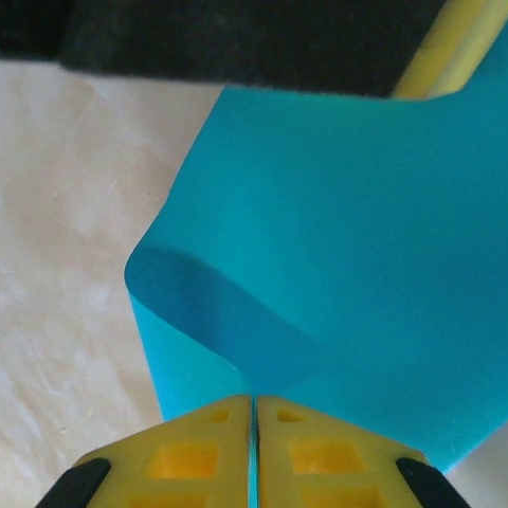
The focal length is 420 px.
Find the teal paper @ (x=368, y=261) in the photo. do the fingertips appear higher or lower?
In the photo, the fingertips appear lower than the teal paper @ (x=368, y=261).
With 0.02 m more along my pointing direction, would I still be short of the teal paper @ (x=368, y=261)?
No.
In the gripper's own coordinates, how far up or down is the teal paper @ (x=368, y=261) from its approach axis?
Shift 0.034 m up.
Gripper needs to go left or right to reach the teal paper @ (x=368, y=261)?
Right, no doubt.
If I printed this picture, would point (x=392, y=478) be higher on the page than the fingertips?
No.
